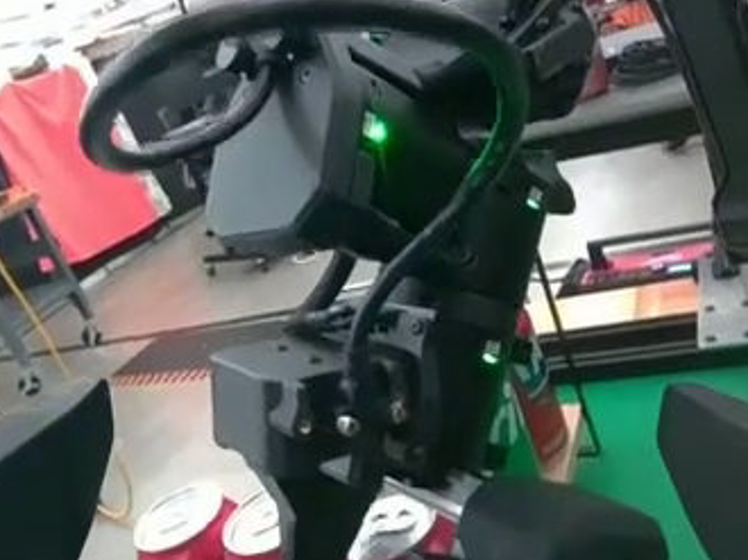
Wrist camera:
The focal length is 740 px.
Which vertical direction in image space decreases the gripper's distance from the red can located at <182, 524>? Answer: down
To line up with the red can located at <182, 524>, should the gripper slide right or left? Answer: left
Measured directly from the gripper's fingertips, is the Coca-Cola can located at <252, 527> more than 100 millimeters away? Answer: yes
